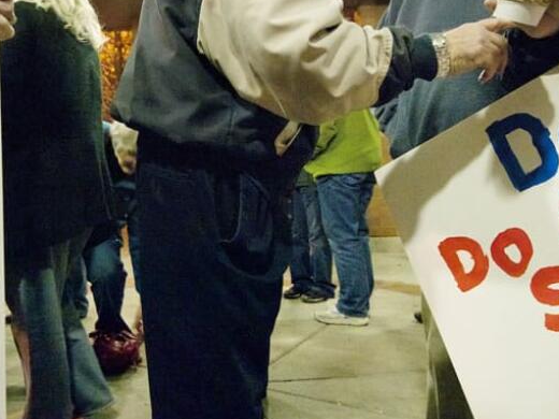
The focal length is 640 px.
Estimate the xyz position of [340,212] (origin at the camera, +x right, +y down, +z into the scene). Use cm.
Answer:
(32, 1, 387)

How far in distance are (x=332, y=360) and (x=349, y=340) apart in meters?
0.37

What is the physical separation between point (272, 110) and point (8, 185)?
0.91m

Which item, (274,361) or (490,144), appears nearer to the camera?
(490,144)

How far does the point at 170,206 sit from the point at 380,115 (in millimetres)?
876

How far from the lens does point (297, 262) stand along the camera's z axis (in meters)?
4.69

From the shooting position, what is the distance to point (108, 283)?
283 cm

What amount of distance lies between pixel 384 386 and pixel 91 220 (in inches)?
61.6

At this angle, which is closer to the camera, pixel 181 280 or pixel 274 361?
pixel 181 280

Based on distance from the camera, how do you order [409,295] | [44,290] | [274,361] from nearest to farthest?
[44,290]
[274,361]
[409,295]

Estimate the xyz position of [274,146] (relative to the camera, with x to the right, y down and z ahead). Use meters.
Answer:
(-0.02, -0.14, 1.44)

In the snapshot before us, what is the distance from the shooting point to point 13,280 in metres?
1.86

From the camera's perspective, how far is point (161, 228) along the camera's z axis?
1427 mm

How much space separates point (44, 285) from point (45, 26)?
0.79 m

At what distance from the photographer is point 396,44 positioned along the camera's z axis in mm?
1326

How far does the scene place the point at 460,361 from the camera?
1.42 meters

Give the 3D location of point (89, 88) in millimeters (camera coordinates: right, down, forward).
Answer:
(-611, -391, 1975)

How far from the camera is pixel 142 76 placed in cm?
143

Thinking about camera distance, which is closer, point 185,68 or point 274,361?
point 185,68

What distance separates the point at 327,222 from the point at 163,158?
2542 millimetres

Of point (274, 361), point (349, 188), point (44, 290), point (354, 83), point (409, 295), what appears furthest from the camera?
point (409, 295)

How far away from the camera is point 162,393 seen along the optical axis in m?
1.46

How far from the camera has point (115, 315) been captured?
2.95m
